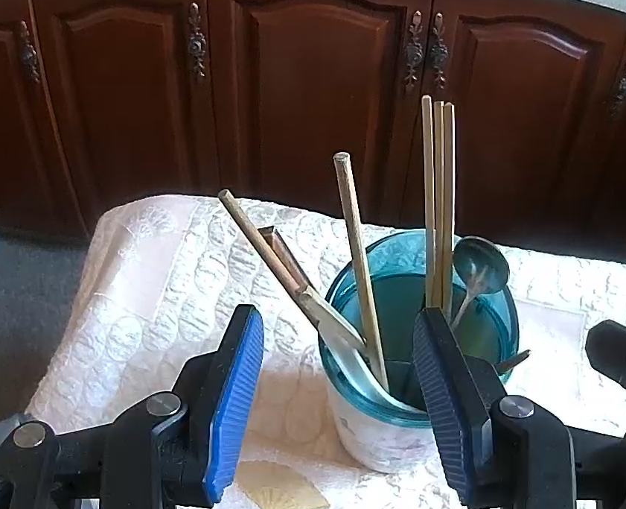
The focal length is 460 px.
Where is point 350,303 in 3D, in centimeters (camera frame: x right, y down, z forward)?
(2.3, 3.0, 28.1)

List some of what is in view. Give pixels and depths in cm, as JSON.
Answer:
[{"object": "spoon", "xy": [480, 264], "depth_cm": 27.3}]

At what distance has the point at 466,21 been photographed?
0.683 metres

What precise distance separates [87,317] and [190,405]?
1.104 ft

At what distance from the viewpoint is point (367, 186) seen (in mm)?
941

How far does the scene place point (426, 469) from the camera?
30.6 centimetres

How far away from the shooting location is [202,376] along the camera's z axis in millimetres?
97

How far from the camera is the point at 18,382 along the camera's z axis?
0.861m

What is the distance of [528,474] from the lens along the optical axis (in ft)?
0.206

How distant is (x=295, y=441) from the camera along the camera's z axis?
32.1cm

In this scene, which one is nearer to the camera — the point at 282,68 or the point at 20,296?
the point at 282,68

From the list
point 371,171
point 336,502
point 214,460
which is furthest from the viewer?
point 371,171

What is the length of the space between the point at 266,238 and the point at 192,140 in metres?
0.772

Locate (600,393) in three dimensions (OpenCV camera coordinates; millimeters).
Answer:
(251, 130, 336)

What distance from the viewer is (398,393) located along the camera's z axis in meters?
0.271

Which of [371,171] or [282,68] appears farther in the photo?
[371,171]

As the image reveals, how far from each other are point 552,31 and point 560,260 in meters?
0.527

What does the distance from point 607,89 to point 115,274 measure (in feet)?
2.917
